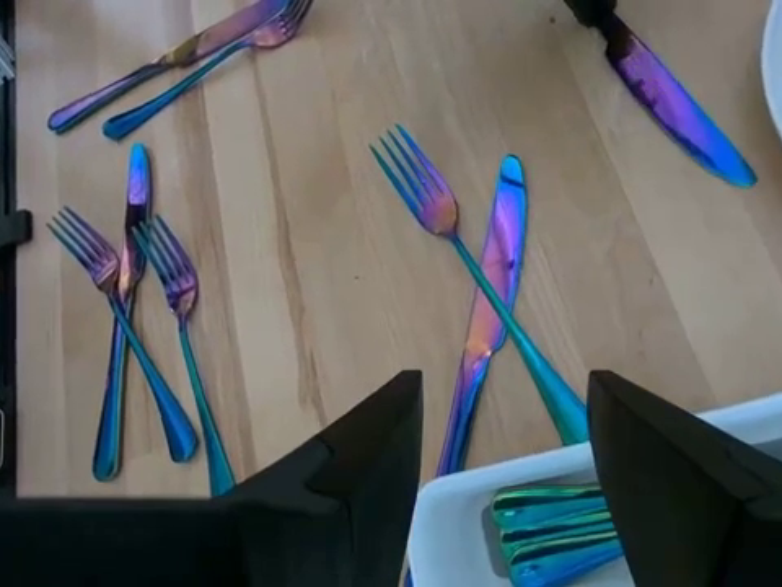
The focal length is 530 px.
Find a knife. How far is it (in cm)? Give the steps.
Pixel: (675, 111)
Endpoints: (643, 106), (675, 80)
Apparent size = sqrt((675 - 643)**2 + (106 - 80)**2) = 41 px
Real size ~ 2.1 cm
Distance from the camera = focal length * real size / apparent size = 530 * 2.1 / 41 = 27.1 cm
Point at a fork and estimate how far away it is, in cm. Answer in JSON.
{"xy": [157, 242], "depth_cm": 35.4}
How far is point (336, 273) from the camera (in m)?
0.30
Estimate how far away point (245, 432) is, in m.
0.30
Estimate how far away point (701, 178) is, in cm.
25.4
